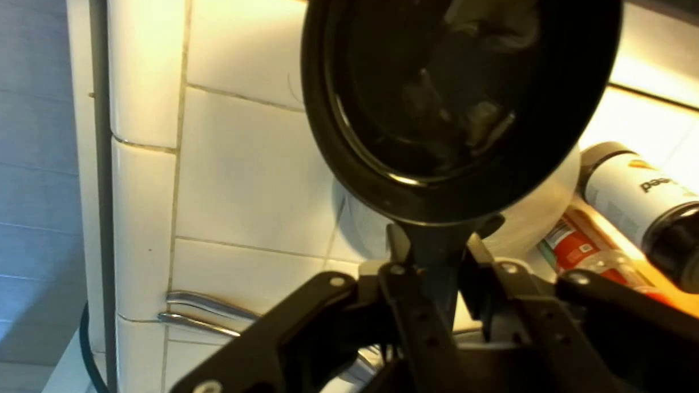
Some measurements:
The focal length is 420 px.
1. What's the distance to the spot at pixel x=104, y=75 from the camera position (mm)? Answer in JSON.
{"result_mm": 289}
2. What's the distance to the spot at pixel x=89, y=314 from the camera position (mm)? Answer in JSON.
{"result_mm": 407}
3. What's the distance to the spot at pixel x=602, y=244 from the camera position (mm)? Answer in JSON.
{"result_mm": 281}
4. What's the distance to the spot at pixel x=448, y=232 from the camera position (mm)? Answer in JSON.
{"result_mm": 144}
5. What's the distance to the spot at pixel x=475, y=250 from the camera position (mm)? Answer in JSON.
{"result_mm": 142}
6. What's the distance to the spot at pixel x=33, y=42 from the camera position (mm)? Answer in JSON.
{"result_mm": 1053}
